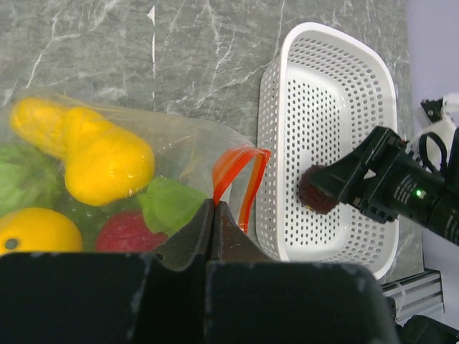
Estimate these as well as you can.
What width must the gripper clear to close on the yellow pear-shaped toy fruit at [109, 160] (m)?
The estimated width of the yellow pear-shaped toy fruit at [109, 160] is 0.079 m.

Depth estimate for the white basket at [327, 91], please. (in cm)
From the viewpoint of this photo, the white basket at [327, 91] is 50.1 cm away.

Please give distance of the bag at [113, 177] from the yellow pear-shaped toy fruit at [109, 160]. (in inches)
Taking depth into account, the bag at [113, 177] and the yellow pear-shaped toy fruit at [109, 160] are 0.6 in apart.

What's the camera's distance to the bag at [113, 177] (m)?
Relative to the camera, the bag at [113, 177] sits at a depth of 0.247 m.

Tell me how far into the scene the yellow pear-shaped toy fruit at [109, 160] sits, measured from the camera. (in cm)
Looking through the camera, the yellow pear-shaped toy fruit at [109, 160] is about 24.7 cm away.

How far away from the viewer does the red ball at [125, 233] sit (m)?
The red ball at [125, 233] sits 0.253 m from the camera.

